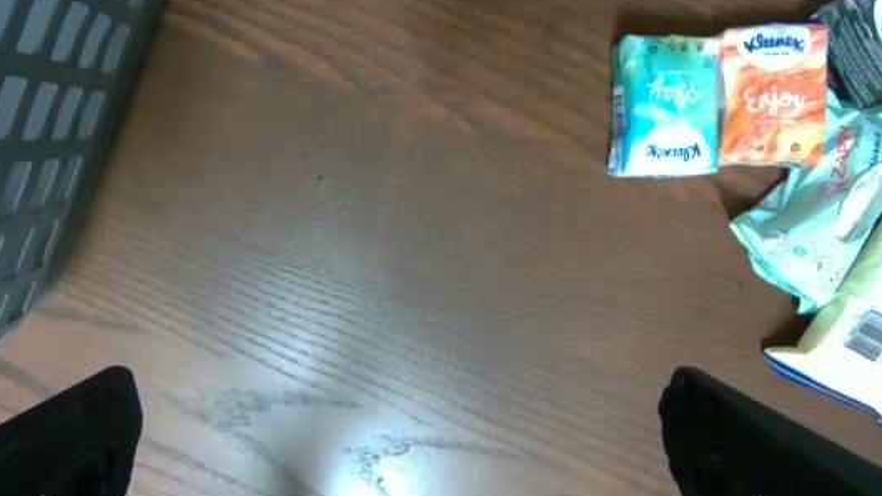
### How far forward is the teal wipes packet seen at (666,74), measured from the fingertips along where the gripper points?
Still 21.4 cm.

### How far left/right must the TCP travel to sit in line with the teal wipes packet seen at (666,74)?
About 14.2 cm right, I think.

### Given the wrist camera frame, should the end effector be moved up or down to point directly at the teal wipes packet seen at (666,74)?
It's up.

